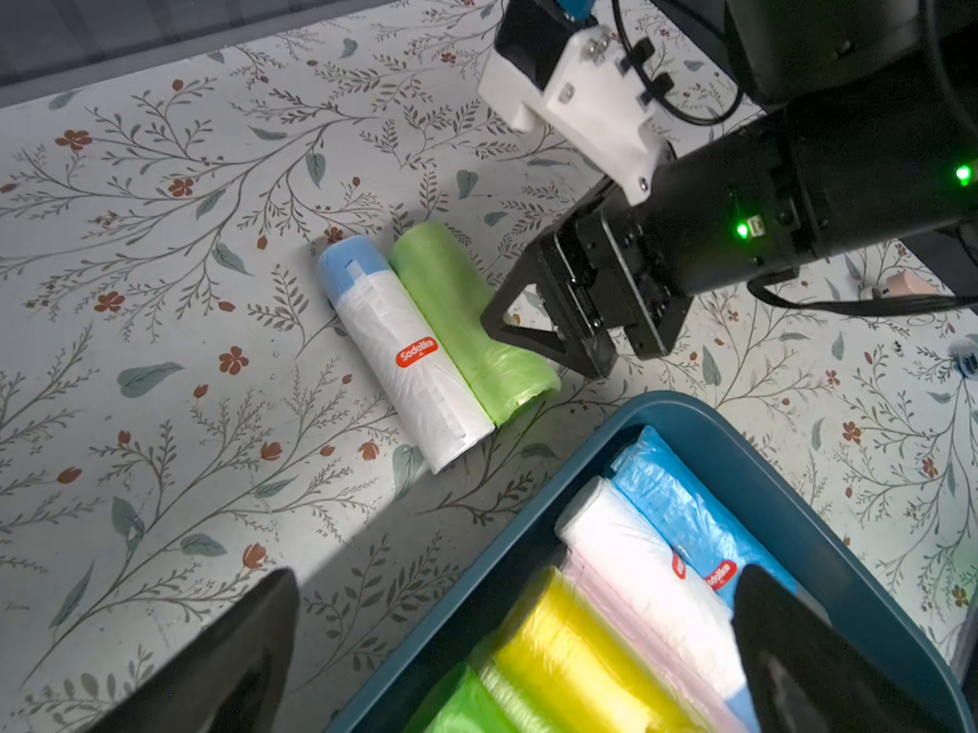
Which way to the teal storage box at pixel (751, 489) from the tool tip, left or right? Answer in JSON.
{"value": "right"}

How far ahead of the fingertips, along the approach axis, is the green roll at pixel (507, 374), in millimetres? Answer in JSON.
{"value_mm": 165}

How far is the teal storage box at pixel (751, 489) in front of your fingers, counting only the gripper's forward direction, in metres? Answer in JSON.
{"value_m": 0.136}

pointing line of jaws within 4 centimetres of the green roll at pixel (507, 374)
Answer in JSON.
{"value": false}

